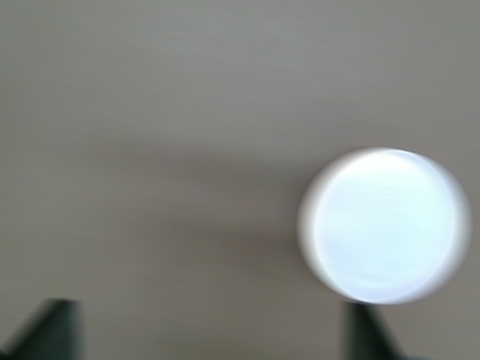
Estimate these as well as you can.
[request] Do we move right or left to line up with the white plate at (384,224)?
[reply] right
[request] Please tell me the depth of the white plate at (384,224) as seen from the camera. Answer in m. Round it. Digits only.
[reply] 0.55
